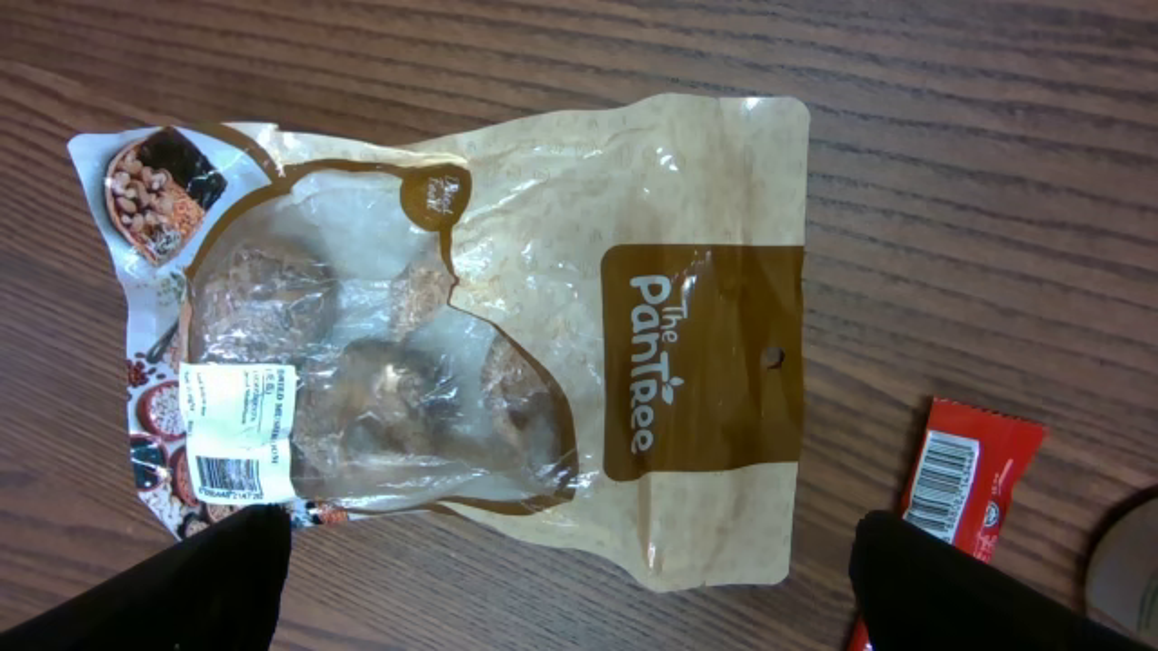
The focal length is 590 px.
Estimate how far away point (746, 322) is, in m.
0.175
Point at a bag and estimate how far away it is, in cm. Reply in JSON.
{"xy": [473, 326], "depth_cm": 17.9}
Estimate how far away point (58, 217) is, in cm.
22.9
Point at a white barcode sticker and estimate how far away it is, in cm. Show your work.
Position in the image: (228, 431)
Endpoints: (187, 434), (288, 434)
Size in the image = 288 − 187 = 101 px
True size ≈ 3.4 cm
Distance from the camera = focal length × true size ÷ size in the image = 590 × 3.4 ÷ 101 = 19.9 cm
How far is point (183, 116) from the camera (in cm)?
21.3
